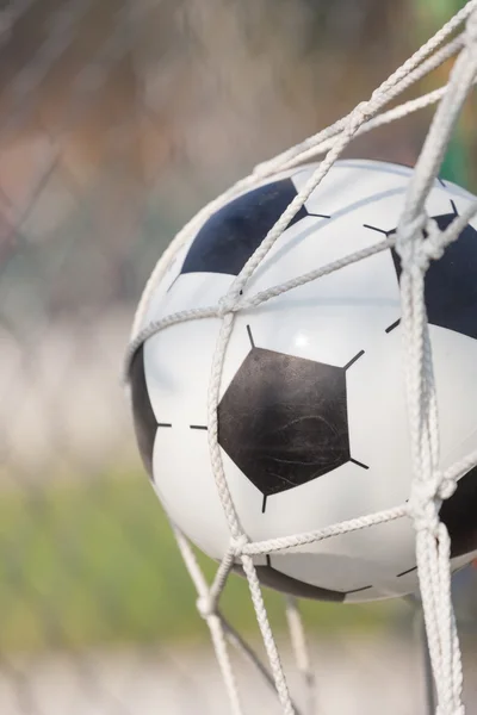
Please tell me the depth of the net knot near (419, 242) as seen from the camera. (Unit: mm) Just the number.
555

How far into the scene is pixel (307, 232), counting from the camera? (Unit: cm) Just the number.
60.2

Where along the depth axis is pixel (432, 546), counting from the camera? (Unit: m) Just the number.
0.567

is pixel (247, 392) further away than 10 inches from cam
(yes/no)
Yes.

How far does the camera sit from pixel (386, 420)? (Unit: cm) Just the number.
56.4

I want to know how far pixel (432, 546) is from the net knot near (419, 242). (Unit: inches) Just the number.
5.6

